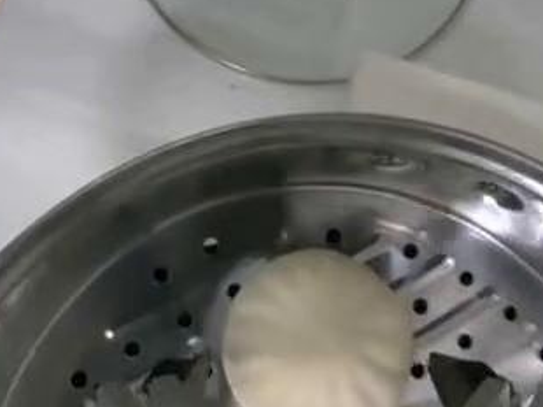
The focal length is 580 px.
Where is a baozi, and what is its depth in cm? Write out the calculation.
Location: (314, 334)
Endpoints: (223, 334), (412, 334)
Size in the image = 412 - 223 = 189 px
Physical size ≈ 7.3 cm
Depth = focal length * physical size / size in the image = 580 * 7.3 / 189 = 22.4 cm
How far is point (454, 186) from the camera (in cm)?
22.3
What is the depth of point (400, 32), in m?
0.434
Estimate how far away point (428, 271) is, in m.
0.255
